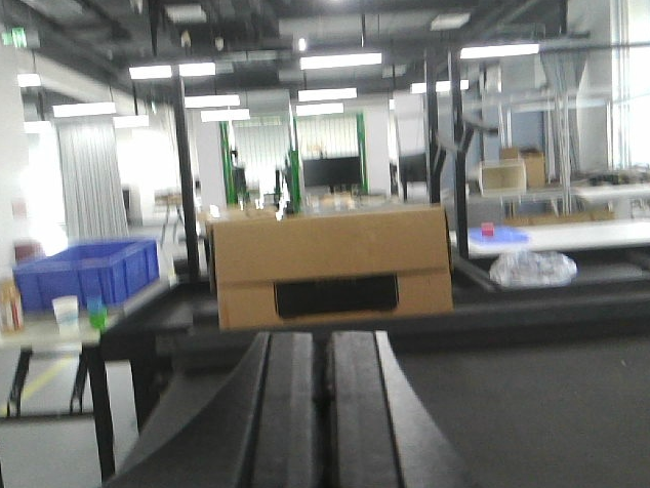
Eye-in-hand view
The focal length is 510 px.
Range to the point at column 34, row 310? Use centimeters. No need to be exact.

151 centimeters or so.

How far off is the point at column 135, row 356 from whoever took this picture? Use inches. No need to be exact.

I'd estimate 53 inches.

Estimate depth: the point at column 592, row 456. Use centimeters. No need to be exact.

Roughly 65 centimeters.

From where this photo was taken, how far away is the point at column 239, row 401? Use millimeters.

It's 84 millimeters away.

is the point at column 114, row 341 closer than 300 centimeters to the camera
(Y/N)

Y

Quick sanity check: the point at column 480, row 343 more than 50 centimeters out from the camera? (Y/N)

Y

